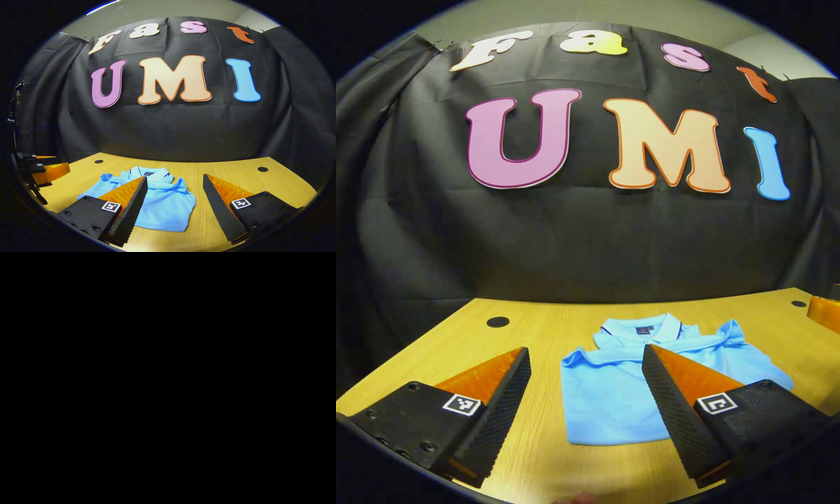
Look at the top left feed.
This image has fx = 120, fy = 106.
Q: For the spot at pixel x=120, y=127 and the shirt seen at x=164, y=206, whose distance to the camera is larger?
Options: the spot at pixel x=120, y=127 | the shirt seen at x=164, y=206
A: the spot at pixel x=120, y=127
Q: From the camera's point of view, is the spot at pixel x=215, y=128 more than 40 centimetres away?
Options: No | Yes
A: Yes
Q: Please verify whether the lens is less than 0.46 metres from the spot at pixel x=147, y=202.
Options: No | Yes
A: Yes
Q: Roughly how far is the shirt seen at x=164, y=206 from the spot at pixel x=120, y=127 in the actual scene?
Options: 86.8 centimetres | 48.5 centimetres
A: 48.5 centimetres
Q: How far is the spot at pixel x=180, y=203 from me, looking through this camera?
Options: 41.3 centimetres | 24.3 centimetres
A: 24.3 centimetres
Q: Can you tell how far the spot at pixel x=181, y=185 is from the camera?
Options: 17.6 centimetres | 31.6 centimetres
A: 31.6 centimetres
